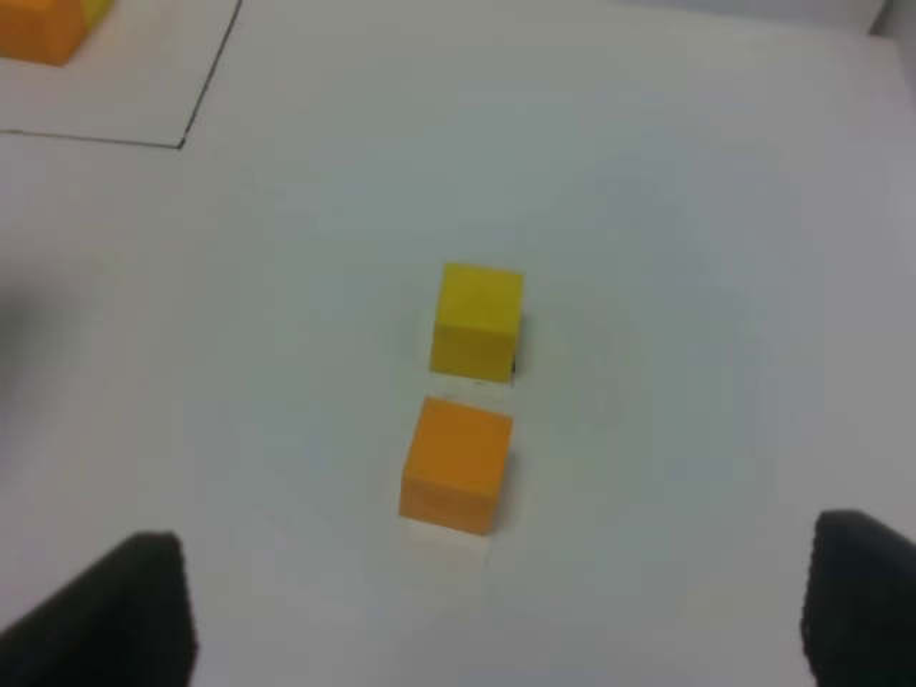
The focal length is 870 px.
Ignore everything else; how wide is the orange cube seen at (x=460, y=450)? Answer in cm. ~4.0 cm
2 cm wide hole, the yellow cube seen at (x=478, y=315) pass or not Nope
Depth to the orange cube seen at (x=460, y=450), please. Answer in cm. ~36.9 cm
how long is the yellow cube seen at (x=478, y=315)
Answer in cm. ~5.5 cm
